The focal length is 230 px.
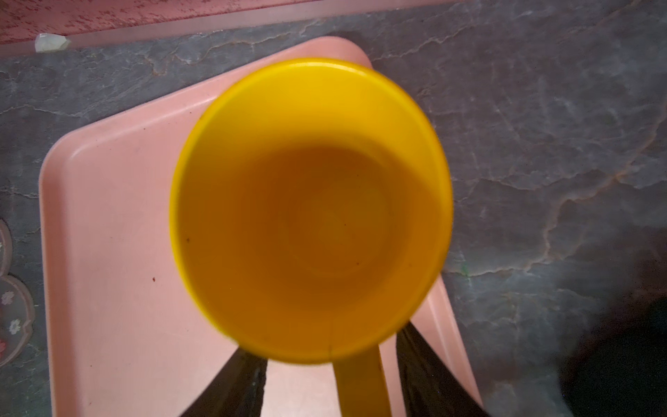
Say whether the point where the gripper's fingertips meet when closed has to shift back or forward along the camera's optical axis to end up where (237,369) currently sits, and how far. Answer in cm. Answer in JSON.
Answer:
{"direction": "back", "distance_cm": 2.5}

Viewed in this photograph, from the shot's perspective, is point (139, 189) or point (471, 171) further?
point (139, 189)

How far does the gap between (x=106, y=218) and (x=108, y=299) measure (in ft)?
0.19

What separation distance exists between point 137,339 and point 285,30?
248mm

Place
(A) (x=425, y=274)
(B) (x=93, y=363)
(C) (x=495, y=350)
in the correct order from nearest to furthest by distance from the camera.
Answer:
(A) (x=425, y=274)
(C) (x=495, y=350)
(B) (x=93, y=363)

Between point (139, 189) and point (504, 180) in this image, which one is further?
point (139, 189)

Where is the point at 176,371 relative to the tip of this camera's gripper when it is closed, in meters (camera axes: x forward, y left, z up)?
(0.068, 0.105, -0.060)

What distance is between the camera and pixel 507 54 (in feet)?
0.55

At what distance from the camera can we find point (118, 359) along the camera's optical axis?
16.9cm

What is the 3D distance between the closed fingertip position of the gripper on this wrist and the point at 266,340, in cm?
3.7

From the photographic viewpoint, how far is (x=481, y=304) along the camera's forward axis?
0.485ft

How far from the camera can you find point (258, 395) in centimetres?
8.3

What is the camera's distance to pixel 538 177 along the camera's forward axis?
0.15 metres

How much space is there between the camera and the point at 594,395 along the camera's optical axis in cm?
12.5

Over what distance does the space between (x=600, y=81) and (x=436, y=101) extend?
0.347 ft

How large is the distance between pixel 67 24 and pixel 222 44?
17.5 centimetres

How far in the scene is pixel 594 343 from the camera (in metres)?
0.14

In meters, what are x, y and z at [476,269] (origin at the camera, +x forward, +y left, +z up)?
(0.151, -0.095, -0.040)

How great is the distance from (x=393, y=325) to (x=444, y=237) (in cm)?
2.5

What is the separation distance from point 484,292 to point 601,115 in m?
0.13

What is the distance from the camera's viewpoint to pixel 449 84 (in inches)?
6.64

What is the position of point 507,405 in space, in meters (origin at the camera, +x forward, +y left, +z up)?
(0.139, -0.106, -0.113)

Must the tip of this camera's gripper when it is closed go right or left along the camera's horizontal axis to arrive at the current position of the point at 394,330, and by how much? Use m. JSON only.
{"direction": "right", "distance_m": 0.018}

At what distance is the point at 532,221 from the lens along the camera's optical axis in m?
0.15

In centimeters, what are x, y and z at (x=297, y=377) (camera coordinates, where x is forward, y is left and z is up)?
(15.2, 2.1, -10.7)

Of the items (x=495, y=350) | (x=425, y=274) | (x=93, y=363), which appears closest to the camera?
(x=425, y=274)

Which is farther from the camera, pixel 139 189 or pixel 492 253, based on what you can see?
pixel 139 189
